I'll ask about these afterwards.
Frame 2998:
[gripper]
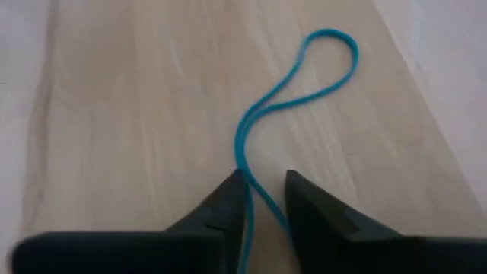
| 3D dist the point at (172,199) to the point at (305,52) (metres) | 0.084 |
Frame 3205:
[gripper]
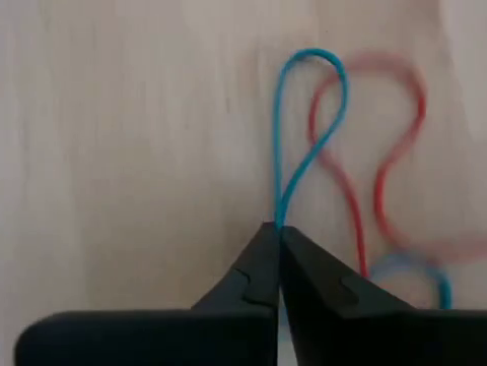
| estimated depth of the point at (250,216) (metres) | 0.109 |
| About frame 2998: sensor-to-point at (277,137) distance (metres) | 0.100 |
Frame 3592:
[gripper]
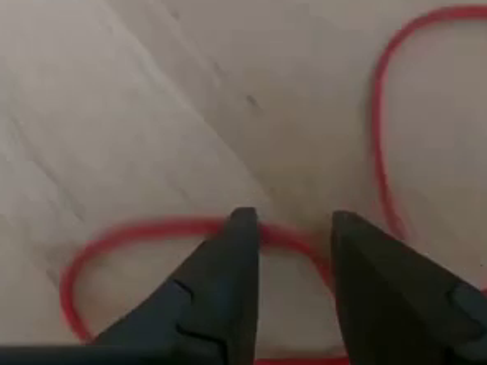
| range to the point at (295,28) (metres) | 0.110 |
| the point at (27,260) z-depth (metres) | 0.114 |
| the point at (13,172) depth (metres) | 0.113 |
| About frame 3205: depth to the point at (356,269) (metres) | 0.111 |
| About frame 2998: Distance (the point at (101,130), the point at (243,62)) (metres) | 0.069 |
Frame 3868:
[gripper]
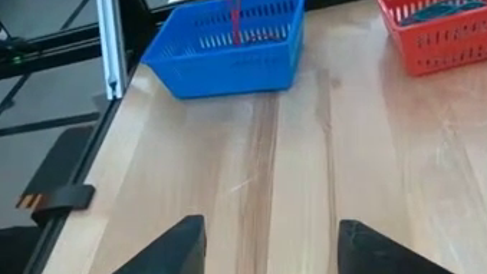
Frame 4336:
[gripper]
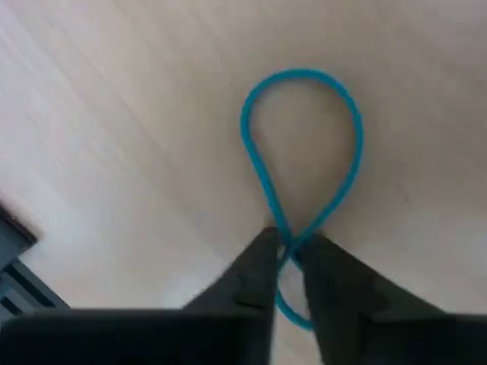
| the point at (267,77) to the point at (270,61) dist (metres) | 0.004 |
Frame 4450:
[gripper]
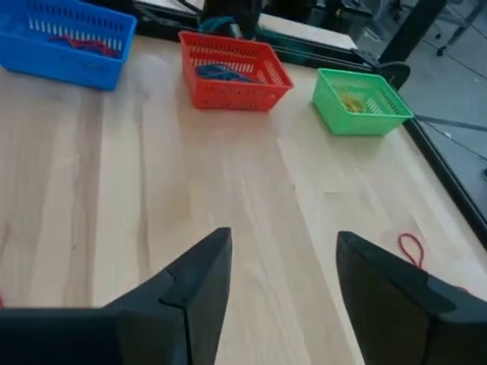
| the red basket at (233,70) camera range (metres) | 0.538 |
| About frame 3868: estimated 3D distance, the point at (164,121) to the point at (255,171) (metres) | 0.135 |
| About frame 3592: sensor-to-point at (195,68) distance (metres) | 0.111 |
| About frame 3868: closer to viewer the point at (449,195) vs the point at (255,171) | point at (449,195) |
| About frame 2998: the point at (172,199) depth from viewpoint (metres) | 0.098 |
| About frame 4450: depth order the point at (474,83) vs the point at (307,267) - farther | point at (474,83) |
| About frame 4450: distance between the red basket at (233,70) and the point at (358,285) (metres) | 0.501 |
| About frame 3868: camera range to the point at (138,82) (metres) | 0.549 |
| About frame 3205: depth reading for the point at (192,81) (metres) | 0.110 |
